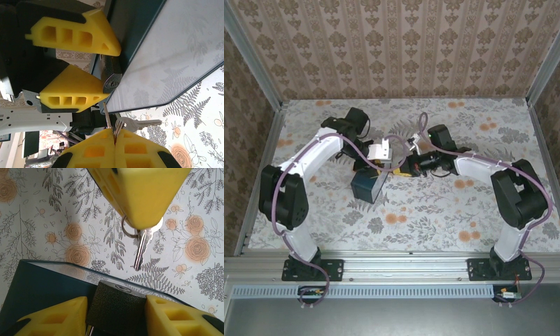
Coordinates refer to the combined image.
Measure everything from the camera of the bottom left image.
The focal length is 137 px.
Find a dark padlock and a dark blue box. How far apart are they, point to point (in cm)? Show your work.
Dark padlock: at (117, 308), depth ≈ 8.2 cm
Dark blue box: at (38, 290), depth ≈ 9.8 cm
Offset across the image ≈ 5.7 cm
Depth offset = 9.8 − 8.2 = 1.6 cm
Distance = √(offset across the image² + depth offset²) = √(5.7² + 1.6²) = 5.9 cm
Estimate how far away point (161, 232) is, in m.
0.221
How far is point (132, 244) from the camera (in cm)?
22.2
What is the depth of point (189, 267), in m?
0.217
